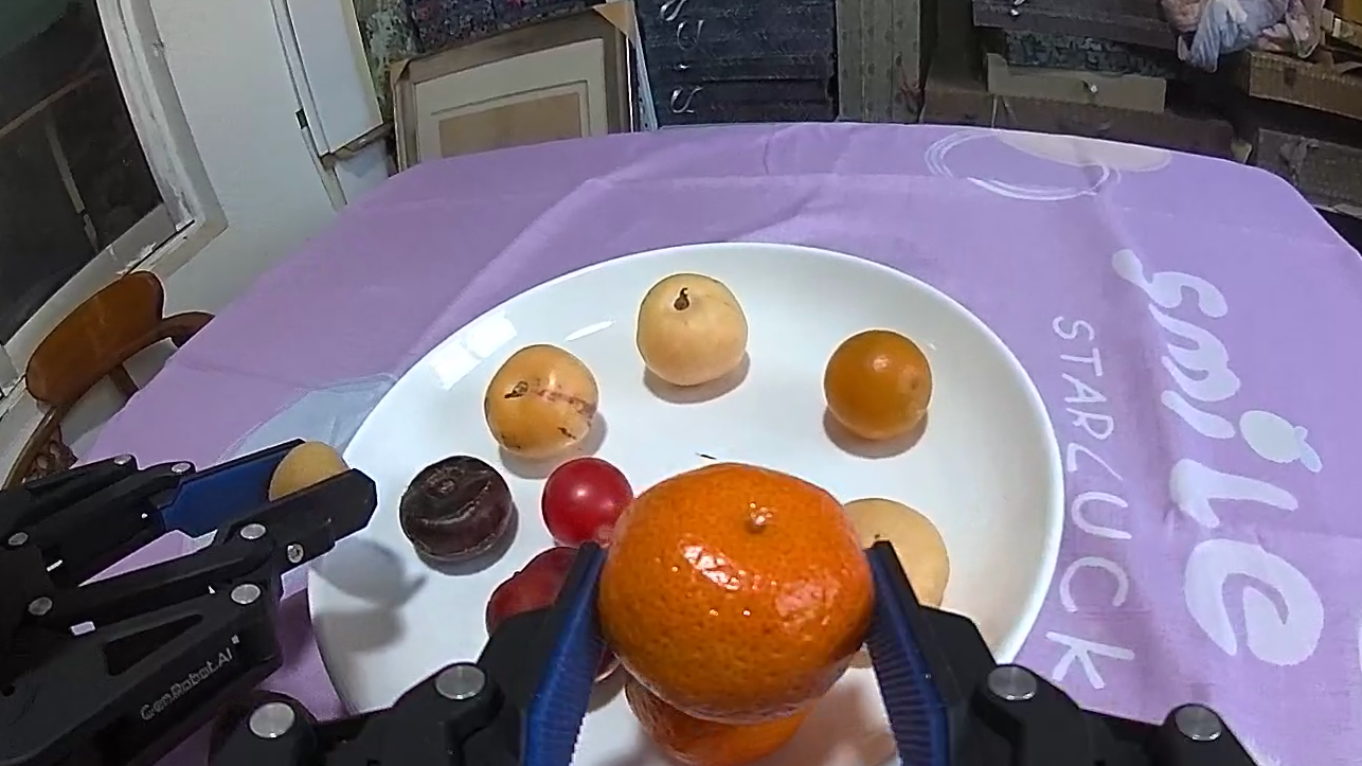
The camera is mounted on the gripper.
To bring the purple cloth at [1199, 429] to the pale round fruit at [693, 328], is the motion to the right or to the left in the image? Answer: left
Is the width of the pale round fruit at [693, 328] smaller than 7 cm? Write 1 for yes and 0 for no. Answer: 1
For the purple cloth at [1199, 429], the stationary target, which direction must the orange at [734, 597] be moved horizontally in the image? Answer: right
To place the purple cloth at [1199, 429] at the white plate at [982, 471], which direction across the image would it travel, left or right? Answer: left
Looking at the pale round fruit at [693, 328], would the orange at [734, 597] have to come closer to the camera or go farther from it to end up there? Answer: farther
is the orange at [734, 597] too wide for a gripper opening of 3 cm? Write 1 for yes and 0 for no. Answer: 1
Is the orange at [734, 597] supposed to come closer to the camera or go farther from the camera to get to the white plate at [982, 471]? Answer: farther
